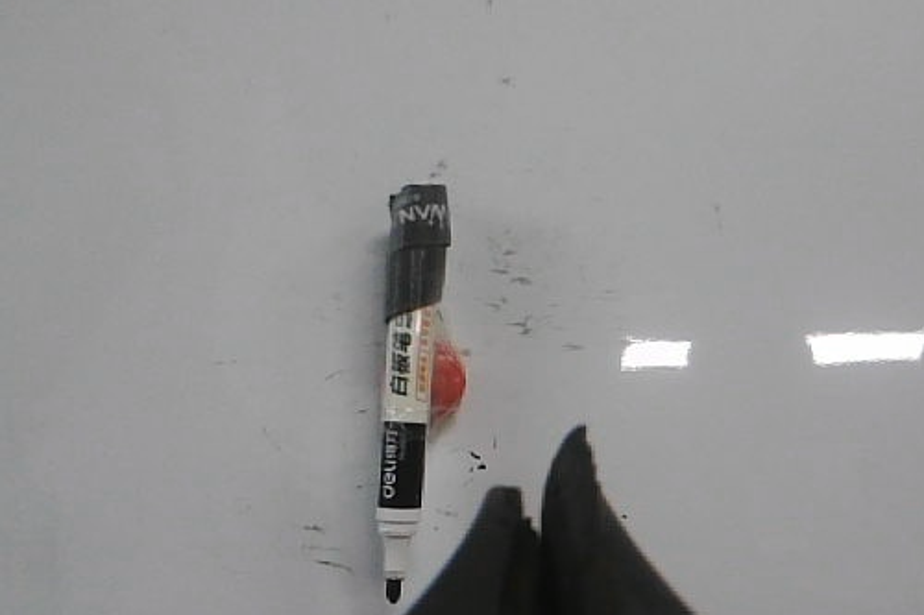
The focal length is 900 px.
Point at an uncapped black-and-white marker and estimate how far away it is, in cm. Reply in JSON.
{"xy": [407, 422], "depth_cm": 29.8}
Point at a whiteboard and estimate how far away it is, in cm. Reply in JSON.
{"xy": [880, 124], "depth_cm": 32.6}
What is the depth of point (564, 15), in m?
0.33
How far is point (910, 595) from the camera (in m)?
0.31
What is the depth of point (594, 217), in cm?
32.8
